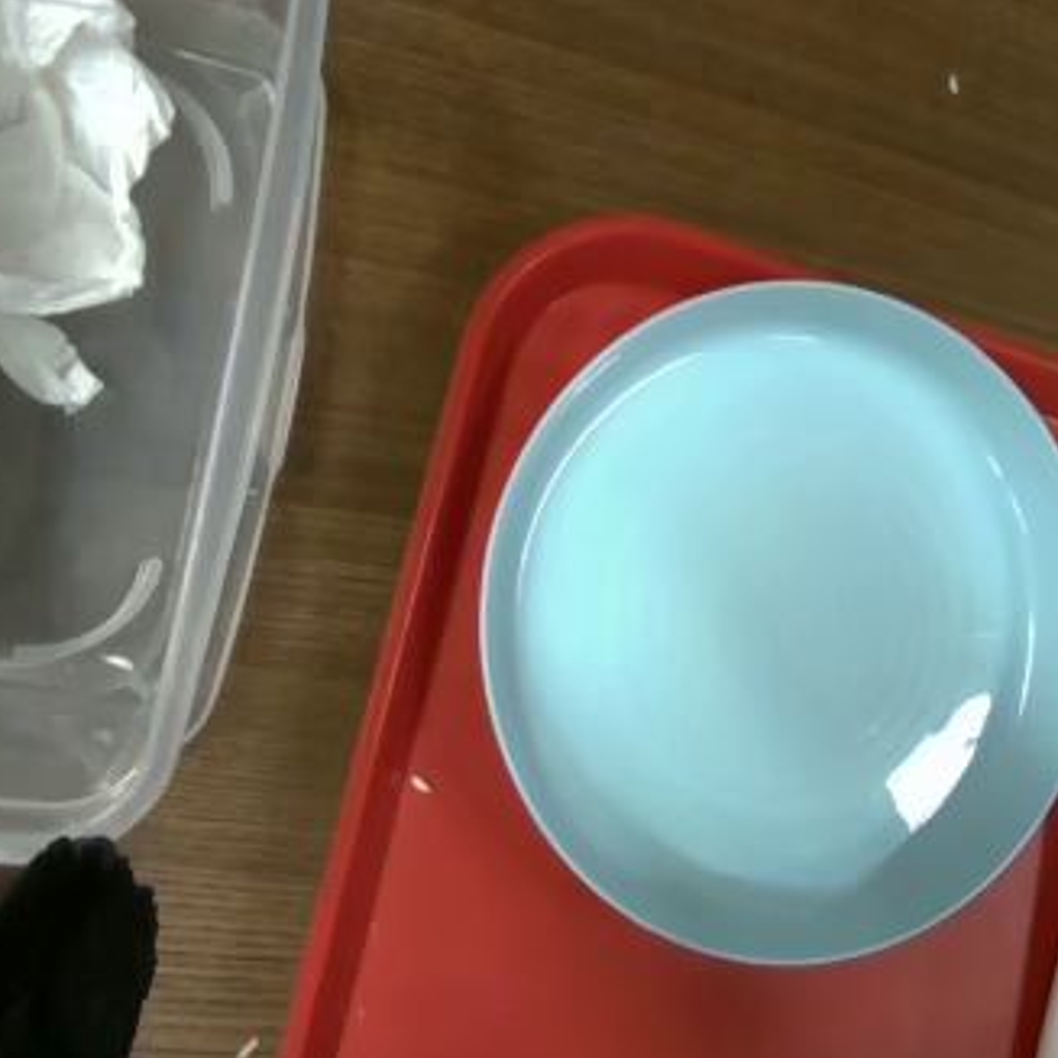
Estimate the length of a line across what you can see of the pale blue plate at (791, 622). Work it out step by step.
Actual span ≈ 18.6 cm
Edge pixels: (791, 283), (791, 962)
Span in the image = 962 - 283 = 679 px
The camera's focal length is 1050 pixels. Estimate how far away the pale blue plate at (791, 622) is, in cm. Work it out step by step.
Distance from the camera = focal length × actual span / span in the image = 1050 × 18.6 / 679 = 28.8 cm
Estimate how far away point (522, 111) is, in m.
0.294
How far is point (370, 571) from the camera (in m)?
0.275
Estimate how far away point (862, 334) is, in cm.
30.3
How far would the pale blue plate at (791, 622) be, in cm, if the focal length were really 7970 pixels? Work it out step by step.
Distance from the camera = focal length × actual span / span in the image = 7970 × 18.6 / 679 = 218.3 cm
